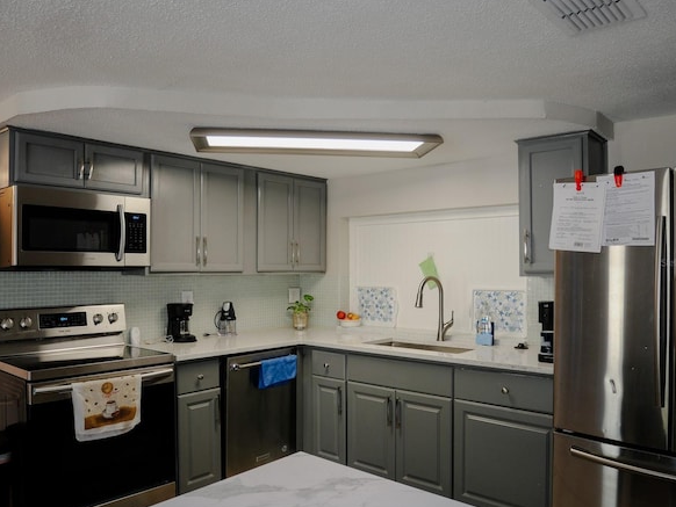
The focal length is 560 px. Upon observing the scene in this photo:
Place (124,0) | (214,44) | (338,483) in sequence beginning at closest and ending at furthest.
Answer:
(338,483) < (124,0) < (214,44)

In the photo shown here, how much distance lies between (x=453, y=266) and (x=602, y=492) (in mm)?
1791

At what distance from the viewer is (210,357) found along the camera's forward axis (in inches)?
128

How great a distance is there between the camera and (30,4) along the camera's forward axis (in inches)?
68.1

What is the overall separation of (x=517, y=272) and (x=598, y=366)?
1.25 meters

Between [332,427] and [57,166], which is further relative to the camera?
[332,427]

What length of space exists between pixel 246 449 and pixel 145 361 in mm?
946

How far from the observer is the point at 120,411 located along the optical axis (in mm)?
2751

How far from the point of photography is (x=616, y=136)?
3.11m

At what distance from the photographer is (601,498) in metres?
2.35

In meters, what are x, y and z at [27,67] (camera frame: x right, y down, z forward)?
(-1.23, -0.74, 2.24)

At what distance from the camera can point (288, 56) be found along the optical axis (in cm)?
214

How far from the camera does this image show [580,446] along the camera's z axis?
2.42m

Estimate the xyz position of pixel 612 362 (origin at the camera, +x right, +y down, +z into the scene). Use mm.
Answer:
(1133, 451, 2329)

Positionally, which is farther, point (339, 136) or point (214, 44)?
point (339, 136)

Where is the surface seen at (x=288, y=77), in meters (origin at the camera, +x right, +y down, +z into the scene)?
(-0.21, -0.73, 2.36)

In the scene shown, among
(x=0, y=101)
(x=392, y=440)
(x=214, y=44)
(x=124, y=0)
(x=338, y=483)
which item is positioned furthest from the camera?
(x=392, y=440)

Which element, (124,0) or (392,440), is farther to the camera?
(392,440)

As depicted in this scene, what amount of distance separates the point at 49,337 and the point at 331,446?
1.81 metres

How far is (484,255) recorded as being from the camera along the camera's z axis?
371 centimetres

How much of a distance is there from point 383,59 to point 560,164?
132 cm

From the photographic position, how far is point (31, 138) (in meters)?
2.83

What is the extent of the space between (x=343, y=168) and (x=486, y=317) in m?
1.41
